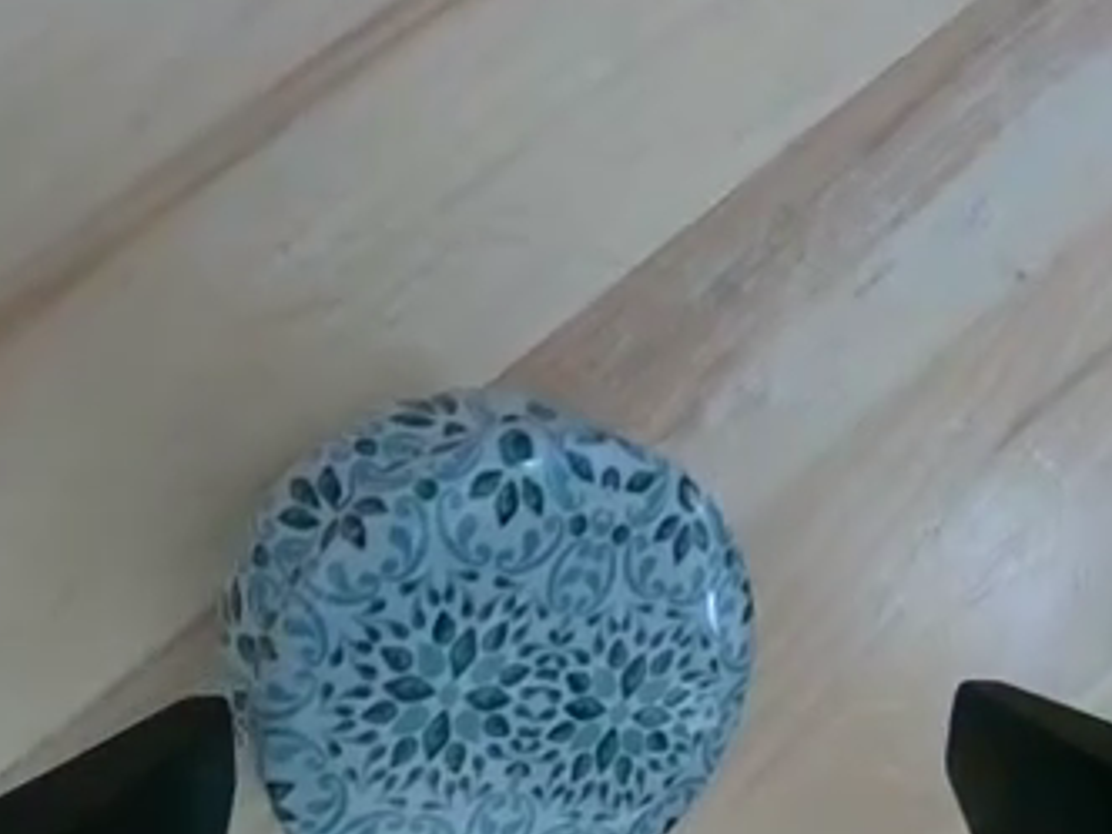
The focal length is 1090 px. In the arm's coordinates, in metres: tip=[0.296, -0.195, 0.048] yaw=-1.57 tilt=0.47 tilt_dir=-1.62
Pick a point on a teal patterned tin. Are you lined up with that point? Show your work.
Teal patterned tin: pixel (490, 651)
Where the gripper would land: (524, 672)
Offset right in the picture: about -0.003 m
Offset up in the picture: about 0.003 m
Picture right, in the arm's axes = (cos(yaw), sin(yaw)) = (cos(-1.57), sin(-1.57)) = (0.001, -1.000)
Picture up, in the arm's axes = (-sin(yaw), cos(yaw)) = (1.000, 0.001)
Move = offset right * picture right + offset up * picture up = -0.003 * (0.001, -1.000) + 0.003 * (1.000, 0.001) = (0.003, 0.003) m
Goal = tip + move = (0.296, -0.195) + (0.003, 0.003) = (0.299, -0.192) m
Length of the move = sqrt(0.003^2 + 0.003^2) = 0.004 m
Lined up (within 0.02 m)? 0.004 < 0.02, so yes
